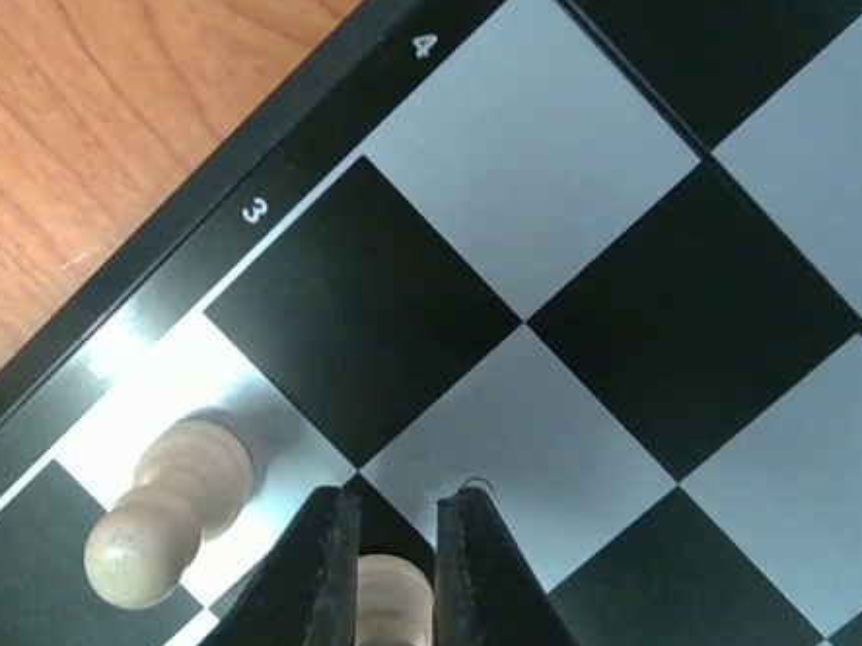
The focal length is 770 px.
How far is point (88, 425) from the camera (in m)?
0.110
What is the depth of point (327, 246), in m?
0.104
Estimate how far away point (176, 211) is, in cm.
10.6
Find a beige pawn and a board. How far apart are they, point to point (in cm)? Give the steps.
Beige pawn: pixel (195, 475), depth ~ 9.7 cm
Board: pixel (619, 228), depth ~ 10.2 cm
Gap across the image ~ 6.4 cm
Depth gap = 10.2 - 9.7 = 0.5 cm
Distance = sqrt(gap across the image**2 + depth gap**2) = sqrt(6.4**2 + 0.5**2) = 6.4 cm
